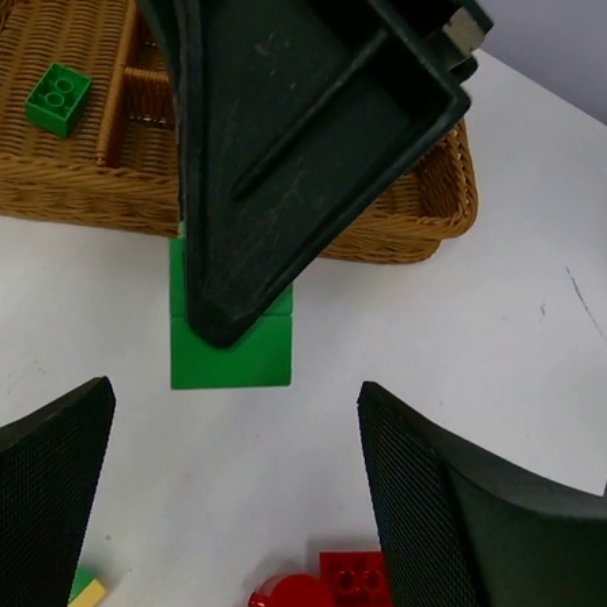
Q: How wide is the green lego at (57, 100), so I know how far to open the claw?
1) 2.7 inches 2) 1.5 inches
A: 2)
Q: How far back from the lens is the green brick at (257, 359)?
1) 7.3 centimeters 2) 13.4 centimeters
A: 2)
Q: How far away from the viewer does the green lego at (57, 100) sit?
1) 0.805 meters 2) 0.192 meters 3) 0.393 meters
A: 3)
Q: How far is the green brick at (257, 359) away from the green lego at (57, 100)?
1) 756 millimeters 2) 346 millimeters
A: 2)
